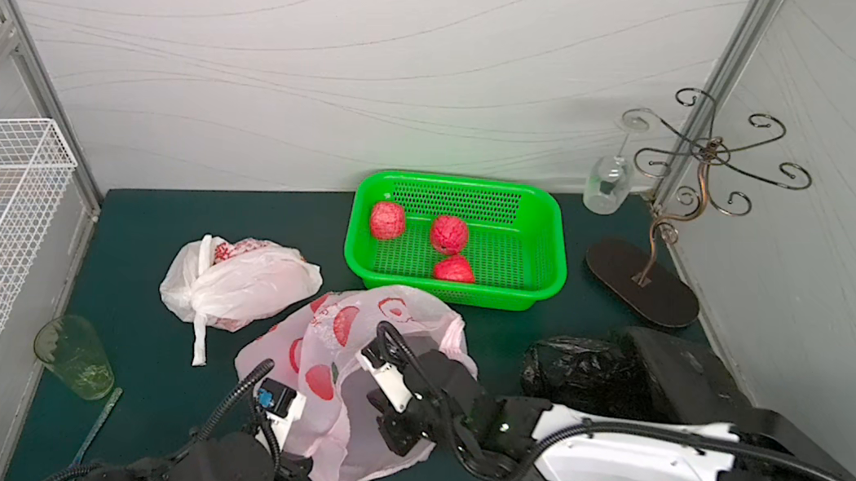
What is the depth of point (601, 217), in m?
1.010
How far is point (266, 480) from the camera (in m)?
0.506
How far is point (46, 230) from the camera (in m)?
0.747
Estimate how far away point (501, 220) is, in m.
1.177
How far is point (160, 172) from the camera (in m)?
1.210
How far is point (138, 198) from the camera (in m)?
1.253
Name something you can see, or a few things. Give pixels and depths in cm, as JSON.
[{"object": "white plastic bag", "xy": [231, 287], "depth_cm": 94.8}, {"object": "metal hook stand", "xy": [713, 156], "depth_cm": 85.8}, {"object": "clear glass bottle", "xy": [608, 186], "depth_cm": 97.6}]
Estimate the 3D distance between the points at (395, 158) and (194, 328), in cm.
54.1
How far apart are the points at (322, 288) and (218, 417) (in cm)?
56.0
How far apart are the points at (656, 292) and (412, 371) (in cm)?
61.6
